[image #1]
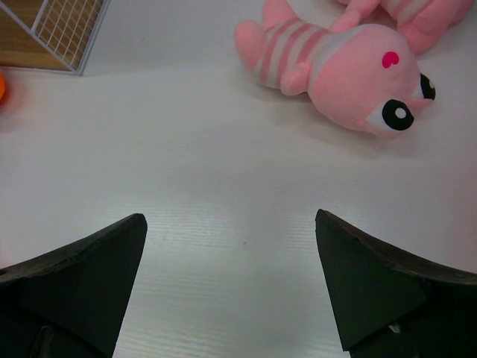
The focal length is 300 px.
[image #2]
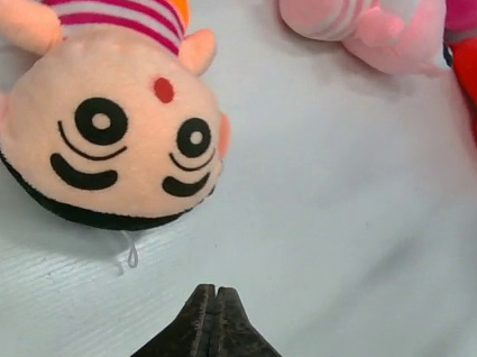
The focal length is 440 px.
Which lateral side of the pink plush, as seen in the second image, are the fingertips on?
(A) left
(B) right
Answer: (B)
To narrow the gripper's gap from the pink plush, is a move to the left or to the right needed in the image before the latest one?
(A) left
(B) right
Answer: (B)
